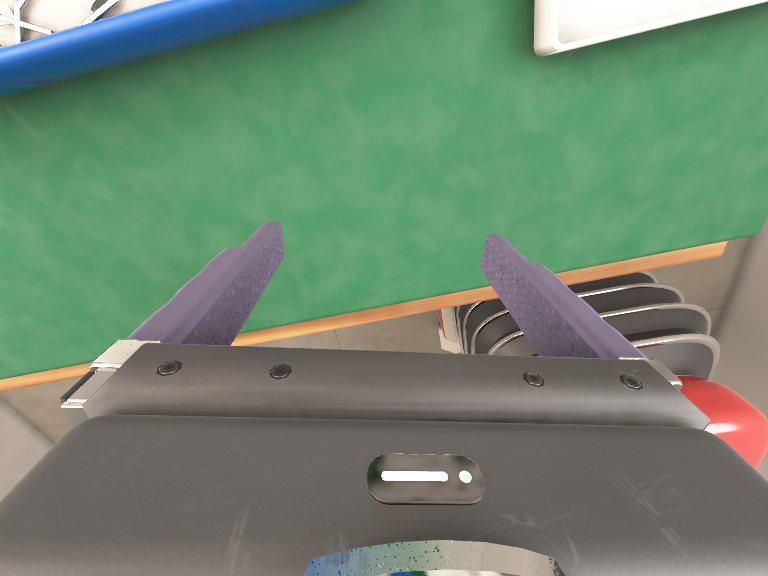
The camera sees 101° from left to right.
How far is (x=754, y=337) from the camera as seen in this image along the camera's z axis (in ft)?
4.282

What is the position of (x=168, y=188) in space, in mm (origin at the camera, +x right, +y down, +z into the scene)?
(-261, -120, 386)

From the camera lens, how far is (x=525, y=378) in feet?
0.246

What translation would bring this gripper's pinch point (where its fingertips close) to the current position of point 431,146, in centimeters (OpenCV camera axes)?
(5.5, -13.7, 16.5)

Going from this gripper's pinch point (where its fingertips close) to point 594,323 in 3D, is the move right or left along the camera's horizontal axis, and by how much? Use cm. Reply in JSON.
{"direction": "right", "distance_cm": 7.8}

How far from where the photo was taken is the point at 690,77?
0.344 m

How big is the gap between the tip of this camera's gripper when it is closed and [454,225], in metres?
0.238

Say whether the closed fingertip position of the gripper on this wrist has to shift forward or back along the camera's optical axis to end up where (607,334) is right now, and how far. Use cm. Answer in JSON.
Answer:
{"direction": "back", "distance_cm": 9.4}

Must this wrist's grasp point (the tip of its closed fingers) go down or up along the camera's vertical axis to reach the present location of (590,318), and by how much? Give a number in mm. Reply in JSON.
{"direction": "down", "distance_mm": 39}

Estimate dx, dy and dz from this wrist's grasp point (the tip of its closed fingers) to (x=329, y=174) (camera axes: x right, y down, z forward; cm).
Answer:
(-6.6, -10.9, 17.7)

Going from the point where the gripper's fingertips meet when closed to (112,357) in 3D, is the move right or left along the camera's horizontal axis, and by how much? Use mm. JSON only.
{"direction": "left", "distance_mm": 72}

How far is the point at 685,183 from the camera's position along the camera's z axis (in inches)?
15.74

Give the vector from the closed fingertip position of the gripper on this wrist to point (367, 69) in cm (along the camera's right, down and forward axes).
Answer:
(-1.8, -20.1, 12.7)

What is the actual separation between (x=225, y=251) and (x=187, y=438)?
0.114 meters

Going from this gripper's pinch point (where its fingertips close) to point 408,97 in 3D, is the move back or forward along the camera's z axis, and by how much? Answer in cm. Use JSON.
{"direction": "forward", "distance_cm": 14.0}

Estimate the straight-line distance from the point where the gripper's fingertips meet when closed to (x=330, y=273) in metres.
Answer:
0.254

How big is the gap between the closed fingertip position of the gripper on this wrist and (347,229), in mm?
222

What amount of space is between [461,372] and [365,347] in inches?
55.67

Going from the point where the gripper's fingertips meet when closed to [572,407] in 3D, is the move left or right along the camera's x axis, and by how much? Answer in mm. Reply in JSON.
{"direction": "right", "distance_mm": 40}

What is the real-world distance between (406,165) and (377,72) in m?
0.098
